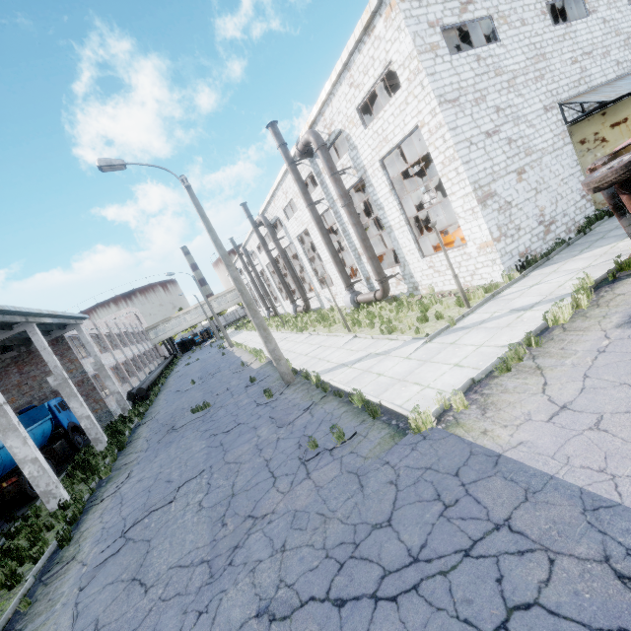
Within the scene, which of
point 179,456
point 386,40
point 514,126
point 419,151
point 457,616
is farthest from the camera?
point 419,151

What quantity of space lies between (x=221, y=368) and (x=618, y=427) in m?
24.0

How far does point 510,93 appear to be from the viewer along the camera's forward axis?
41.1 ft

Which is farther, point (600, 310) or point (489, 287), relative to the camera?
point (489, 287)

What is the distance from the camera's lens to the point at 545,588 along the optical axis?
3023 millimetres

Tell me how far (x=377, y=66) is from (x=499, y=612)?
52.5 feet

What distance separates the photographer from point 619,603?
270cm

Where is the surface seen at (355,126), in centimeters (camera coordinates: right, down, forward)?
(192, -909, 1520)

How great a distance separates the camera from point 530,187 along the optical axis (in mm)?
12758

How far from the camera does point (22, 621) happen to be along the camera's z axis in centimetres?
636

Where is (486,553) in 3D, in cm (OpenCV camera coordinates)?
(192, 268, 355)

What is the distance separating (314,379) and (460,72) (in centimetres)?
1252

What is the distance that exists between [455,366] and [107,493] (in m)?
12.0

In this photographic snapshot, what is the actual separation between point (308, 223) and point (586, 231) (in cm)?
1674

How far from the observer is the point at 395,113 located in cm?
1291

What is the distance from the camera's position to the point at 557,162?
13.4 metres

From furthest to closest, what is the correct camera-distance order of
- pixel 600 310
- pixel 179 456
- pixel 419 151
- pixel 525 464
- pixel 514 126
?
pixel 419 151, pixel 514 126, pixel 179 456, pixel 600 310, pixel 525 464

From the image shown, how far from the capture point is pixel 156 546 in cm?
662

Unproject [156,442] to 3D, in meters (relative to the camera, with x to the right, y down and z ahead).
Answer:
(-7.04, 5.60, 13.95)

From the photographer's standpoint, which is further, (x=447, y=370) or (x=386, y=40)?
(x=386, y=40)

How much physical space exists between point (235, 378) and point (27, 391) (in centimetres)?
1622

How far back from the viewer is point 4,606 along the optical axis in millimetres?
7184
